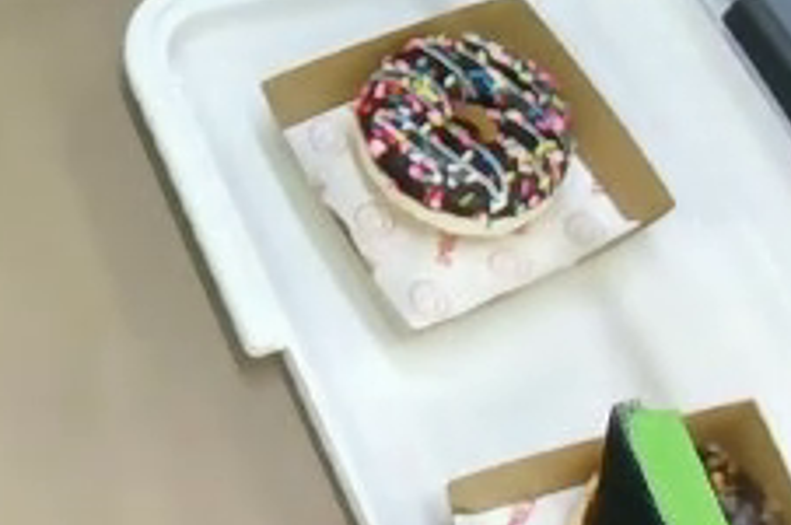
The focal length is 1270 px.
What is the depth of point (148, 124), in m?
0.56
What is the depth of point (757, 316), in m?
0.53
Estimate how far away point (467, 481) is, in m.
0.45
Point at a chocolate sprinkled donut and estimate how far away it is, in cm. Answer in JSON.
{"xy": [463, 127], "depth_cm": 52.6}
